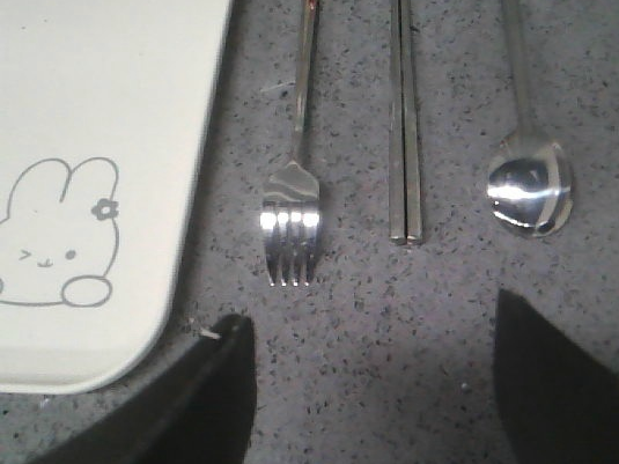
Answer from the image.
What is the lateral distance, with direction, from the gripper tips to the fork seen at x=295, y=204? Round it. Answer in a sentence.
Measured sideways from the fingers, the position of the fork seen at x=295, y=204 is 0.03 m left.
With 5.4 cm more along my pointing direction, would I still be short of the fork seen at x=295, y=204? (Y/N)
Y
